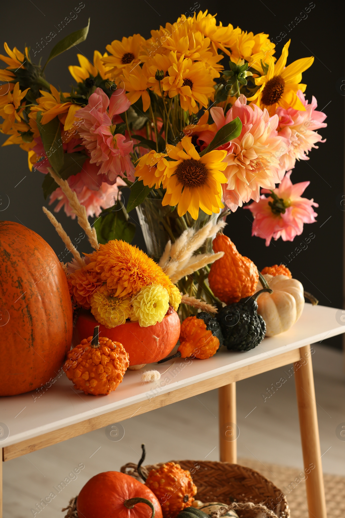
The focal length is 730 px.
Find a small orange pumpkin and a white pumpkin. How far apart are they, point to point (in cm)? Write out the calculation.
Small orange pumpkin: at (231, 272), depth ≈ 117.5 cm
White pumpkin: at (280, 303), depth ≈ 119.7 cm
Offset in the image plane ≈ 9.6 cm
Depth offset = 119.7 - 117.5 = 2.2 cm
Distance = √(offset in the image plane² + depth offset²) = √(9.6² + 2.2²) = 9.8 cm
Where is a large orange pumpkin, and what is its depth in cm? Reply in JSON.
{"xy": [135, 336], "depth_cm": 104.0}
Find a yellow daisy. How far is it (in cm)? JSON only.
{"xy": [194, 179], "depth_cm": 106.0}
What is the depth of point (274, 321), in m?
1.194
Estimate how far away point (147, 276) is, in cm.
104.4
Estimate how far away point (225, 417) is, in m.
1.607
